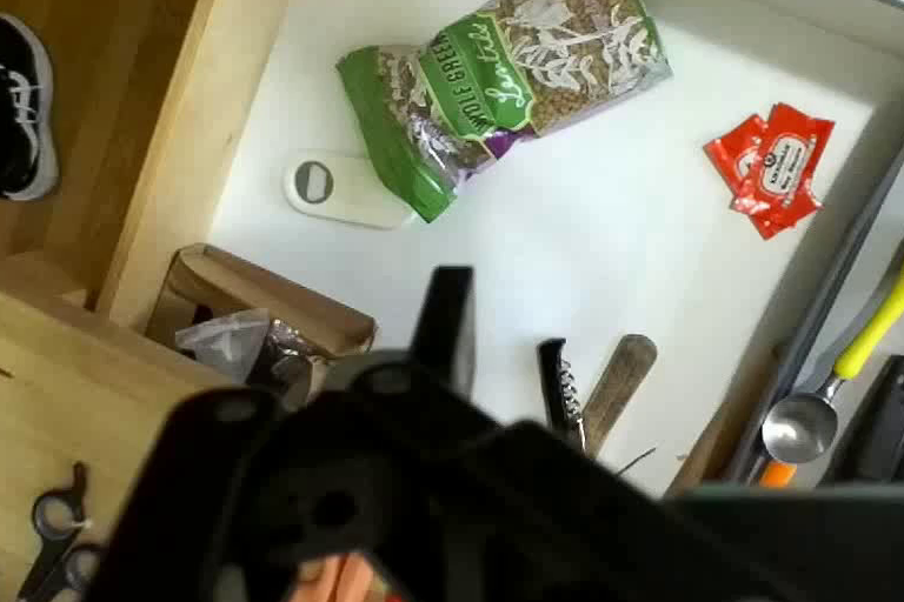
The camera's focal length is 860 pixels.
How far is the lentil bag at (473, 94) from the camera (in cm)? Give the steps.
Physical size: about 20.6 cm
Edges: (367, 148), (644, 10)
Apparent size = sqrt((644 - 367)^2 + (148 - 10)^2) = 309 px
Depth = focal length * physical size / apparent size = 860 * 20.6 / 309 = 57.3 cm
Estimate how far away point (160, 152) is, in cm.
55.1
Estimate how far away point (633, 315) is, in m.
0.618
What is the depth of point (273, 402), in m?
0.111
